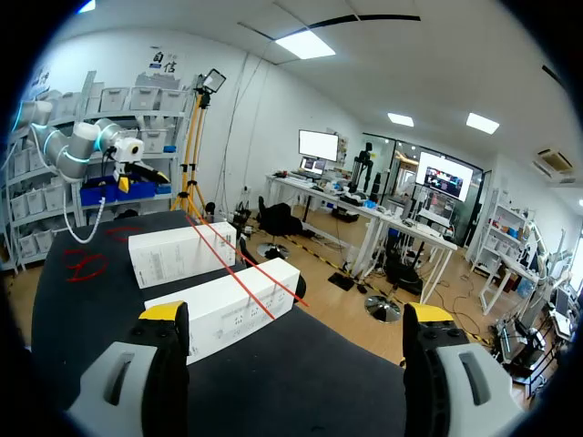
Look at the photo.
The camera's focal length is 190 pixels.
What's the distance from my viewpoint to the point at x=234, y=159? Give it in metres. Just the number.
2.66

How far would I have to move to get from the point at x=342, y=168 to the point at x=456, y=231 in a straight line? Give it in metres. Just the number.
3.71

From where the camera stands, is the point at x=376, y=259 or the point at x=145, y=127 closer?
point at x=145, y=127

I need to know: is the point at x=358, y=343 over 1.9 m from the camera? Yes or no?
No

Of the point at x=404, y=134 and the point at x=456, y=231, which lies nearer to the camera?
point at x=456, y=231

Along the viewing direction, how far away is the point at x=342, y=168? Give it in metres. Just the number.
5.09

